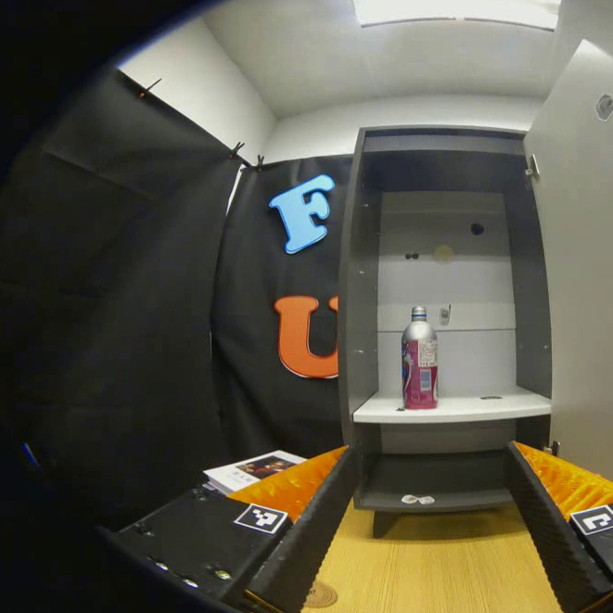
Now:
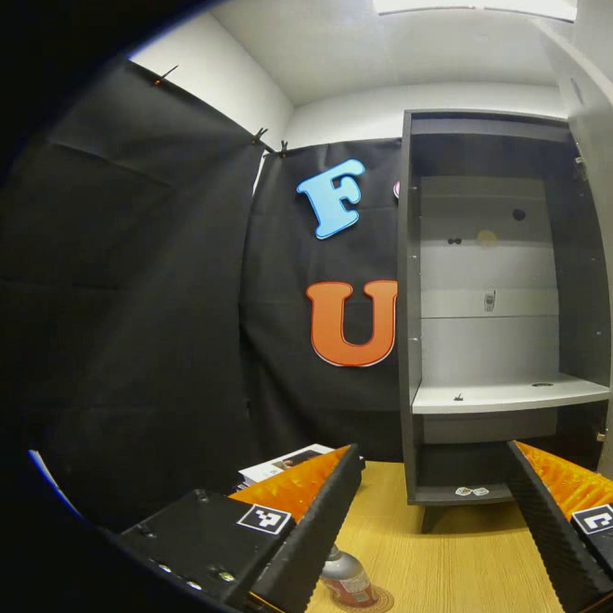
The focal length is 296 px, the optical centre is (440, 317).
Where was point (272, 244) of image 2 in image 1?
[244, 257]
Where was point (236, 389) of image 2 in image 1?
[209, 397]
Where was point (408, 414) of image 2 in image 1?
[349, 424]
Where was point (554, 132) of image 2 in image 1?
[515, 145]
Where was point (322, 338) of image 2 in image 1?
[288, 349]
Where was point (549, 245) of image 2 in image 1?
[507, 259]
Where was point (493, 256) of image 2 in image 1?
[450, 271]
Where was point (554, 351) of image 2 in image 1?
[510, 365]
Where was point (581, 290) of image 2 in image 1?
[531, 304]
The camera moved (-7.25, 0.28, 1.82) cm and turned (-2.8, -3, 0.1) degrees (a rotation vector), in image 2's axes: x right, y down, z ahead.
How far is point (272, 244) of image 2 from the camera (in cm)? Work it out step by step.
In image 1: (244, 257)
Lens distortion: too large to triangulate
Depth by eye ≈ 88.0 cm
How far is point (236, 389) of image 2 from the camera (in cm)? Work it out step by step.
In image 1: (209, 397)
Lens distortion: too large to triangulate
Depth by eye ≈ 76.0 cm
